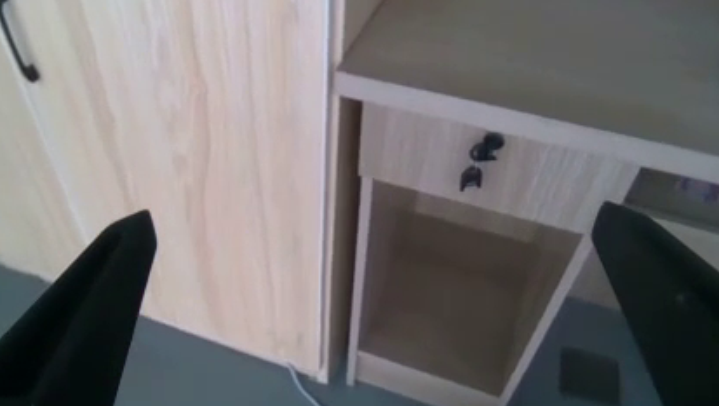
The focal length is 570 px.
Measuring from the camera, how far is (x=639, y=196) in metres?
0.65

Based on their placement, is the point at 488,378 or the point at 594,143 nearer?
the point at 594,143

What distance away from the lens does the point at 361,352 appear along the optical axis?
3.357ft

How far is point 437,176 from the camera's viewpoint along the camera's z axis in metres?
0.68

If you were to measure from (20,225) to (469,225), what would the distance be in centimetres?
88.6

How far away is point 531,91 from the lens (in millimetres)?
610

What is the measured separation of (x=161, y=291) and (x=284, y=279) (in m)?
0.28

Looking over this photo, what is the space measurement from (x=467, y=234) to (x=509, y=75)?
0.63 m

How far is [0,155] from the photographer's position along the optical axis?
86.8cm

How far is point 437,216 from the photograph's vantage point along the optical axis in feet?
4.07

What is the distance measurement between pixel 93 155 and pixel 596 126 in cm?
65.7

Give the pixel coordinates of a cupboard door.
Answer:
(197, 101)

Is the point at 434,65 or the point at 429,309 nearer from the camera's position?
the point at 434,65

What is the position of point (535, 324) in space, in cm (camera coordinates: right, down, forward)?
(25.7, 18.2, 83.9)

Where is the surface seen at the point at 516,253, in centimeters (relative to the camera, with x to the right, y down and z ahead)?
(32.2, 10.9, 119.1)

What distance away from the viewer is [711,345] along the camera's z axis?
3.68 inches

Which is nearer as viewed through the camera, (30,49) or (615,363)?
(30,49)

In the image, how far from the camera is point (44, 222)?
0.96 metres
